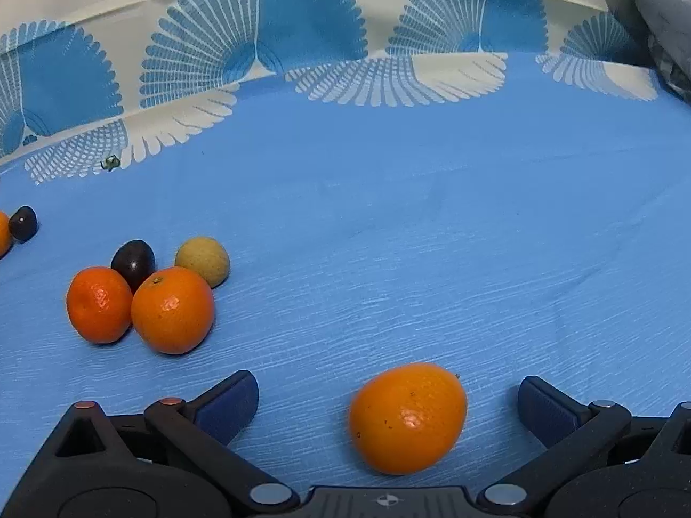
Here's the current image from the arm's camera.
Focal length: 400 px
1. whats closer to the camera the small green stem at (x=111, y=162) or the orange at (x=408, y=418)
the orange
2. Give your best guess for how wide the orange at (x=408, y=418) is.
4.0 cm
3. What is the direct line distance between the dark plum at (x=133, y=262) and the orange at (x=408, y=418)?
16.2 cm
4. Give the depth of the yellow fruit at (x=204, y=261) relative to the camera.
17.7 cm
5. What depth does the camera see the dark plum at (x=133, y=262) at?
17.8 cm
